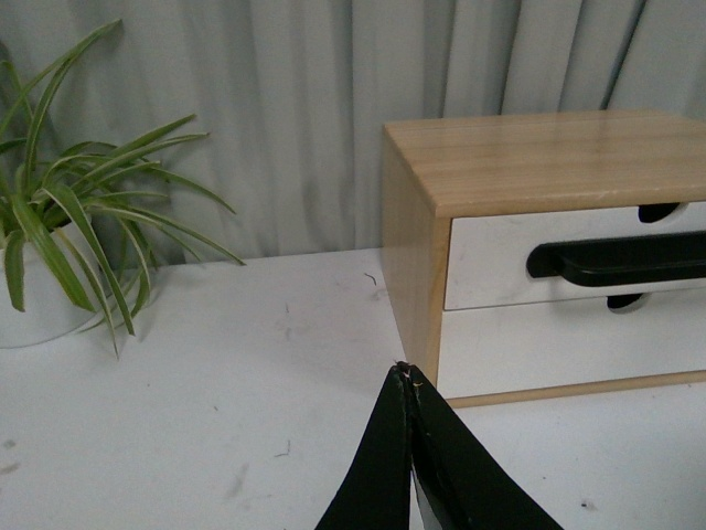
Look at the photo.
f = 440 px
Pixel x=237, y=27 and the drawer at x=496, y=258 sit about 40.9 centimetres from each other.
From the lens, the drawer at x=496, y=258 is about 32.7 centimetres away.
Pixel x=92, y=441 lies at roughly 39.6 centimetres from the camera.
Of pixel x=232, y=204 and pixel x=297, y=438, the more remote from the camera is pixel x=232, y=204.
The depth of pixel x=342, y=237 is 67.6 centimetres.
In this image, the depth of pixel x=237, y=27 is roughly 50.9 centimetres.
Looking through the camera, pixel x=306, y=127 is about 57.3 centimetres away.
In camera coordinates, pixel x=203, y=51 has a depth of 51.5 centimetres.
